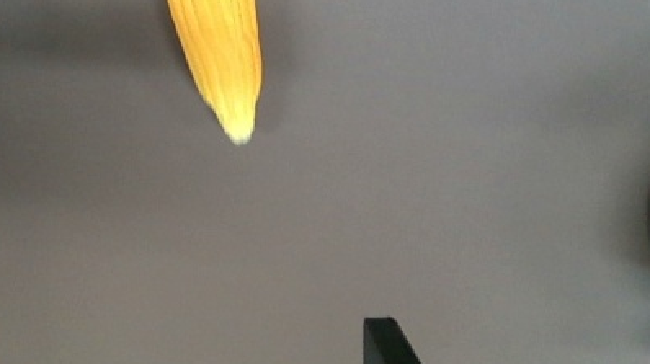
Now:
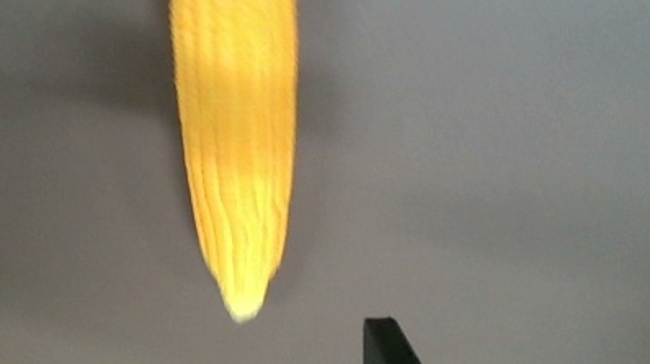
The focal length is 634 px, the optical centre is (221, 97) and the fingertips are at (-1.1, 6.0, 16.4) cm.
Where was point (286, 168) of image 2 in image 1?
[249, 4]
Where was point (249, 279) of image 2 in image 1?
[237, 104]
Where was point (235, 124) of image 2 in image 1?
out of view
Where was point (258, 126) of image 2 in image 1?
out of view
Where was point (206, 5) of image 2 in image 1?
out of view
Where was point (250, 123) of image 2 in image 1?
out of view
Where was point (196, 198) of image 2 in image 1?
[184, 40]
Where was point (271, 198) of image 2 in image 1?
[241, 30]
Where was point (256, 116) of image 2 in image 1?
out of view
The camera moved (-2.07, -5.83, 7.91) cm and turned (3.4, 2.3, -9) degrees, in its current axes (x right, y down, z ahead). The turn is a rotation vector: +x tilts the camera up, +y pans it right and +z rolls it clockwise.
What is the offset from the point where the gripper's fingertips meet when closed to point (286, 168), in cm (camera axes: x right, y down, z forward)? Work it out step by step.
Same point in image 1: (249, 4)
Lens distortion: small
Corrected for the turn = (249, 4) rotated by (-3.4, -2.3, 9) degrees = (235, 46)
Disparity in y = 46 - 168 = -122 px
Pixels from centre = 46 - 97 = -51 px
Depth = (focal length * move down - pixels from centre * move ahead) / disparity = (634 * (-5.83) - (-51) * 7.91) / (-122) = (-3696.22 - (-403.41)) / (-122) = -3292.81 / (-122) = 27.0 cm
Right of the camera = (x - centre x) * depth / focal length = (286 - 221) * 27.0 / 634 = 2.8 cm
Down from the camera = (y - centre y) * depth / focal length = (168 - 97) * 27.0 / 634 = 3.0 cm
From the fingertips = (right, down, depth) - fingertips = (2.8, 3.0, 27.0) - (-1.1, 6.0, 16.4) = (3.9, -3.0, 10.6) cm
Between the fingers? no
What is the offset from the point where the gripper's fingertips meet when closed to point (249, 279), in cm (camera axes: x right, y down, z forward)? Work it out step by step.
Same point in image 1: (237, 104)
Lens distortion: small
Corrected for the turn = (237, 104) rotated by (-3.4, -2.3, 9) degrees = (207, 142)
Disparity in y = 142 - 279 = -137 px
Pixels from centre = 142 - 97 = 45 px
Depth = (focal length * move down - pixels from centre * move ahead) / disparity = (634 * (-5.83) - 45 * 7.91) / (-137) = (-3696.22 - 355.95) / (-137) = -4052.17 / (-137) = 29.6 cm
Right of the camera = (x - centre x) * depth / focal length = (249 - 221) * 29.6 / 634 = 1.3 cm
Down from the camera = (y - centre y) * depth / focal length = (279 - 97) * 29.6 / 634 = 8.5 cm
From the fingertips = (right, down, depth) - fingertips = (1.3, 8.5, 29.6) - (-1.1, 6.0, 16.4) = (2.4, 2.5, 13.2) cm
Between the fingers? no
